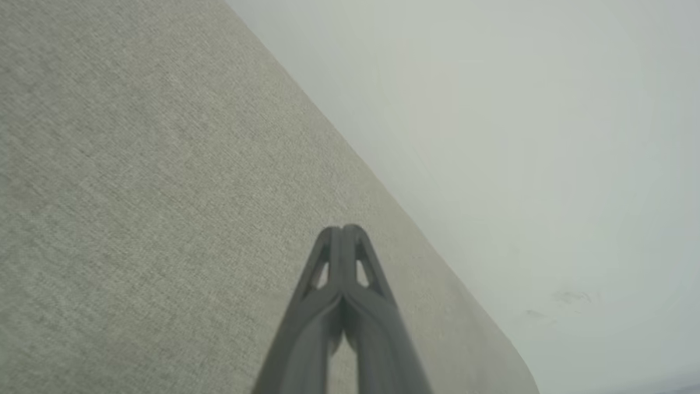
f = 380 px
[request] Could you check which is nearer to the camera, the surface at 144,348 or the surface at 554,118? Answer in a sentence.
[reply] Weighing the surface at 144,348 against the surface at 554,118 for camera distance, the nearer is the surface at 144,348.
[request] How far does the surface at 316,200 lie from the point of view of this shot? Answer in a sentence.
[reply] Measured from the camera, the surface at 316,200 is 12.8 in away.
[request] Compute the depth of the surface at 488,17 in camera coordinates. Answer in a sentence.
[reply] From the look of it, the surface at 488,17 is 21.7 in from the camera.
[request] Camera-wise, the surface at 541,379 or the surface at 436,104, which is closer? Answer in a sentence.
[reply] Out of the surface at 541,379 and the surface at 436,104, closest to the camera is the surface at 436,104.
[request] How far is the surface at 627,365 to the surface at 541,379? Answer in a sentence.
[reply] The distance from the surface at 627,365 to the surface at 541,379 is 9.0 in.
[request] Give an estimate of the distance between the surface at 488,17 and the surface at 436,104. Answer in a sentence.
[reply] Measured in 3D, the distance from the surface at 488,17 to the surface at 436,104 is 5.7 in.
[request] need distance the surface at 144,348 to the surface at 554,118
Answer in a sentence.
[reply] The straight-line distance between the surface at 144,348 and the surface at 554,118 is 25.9 in.
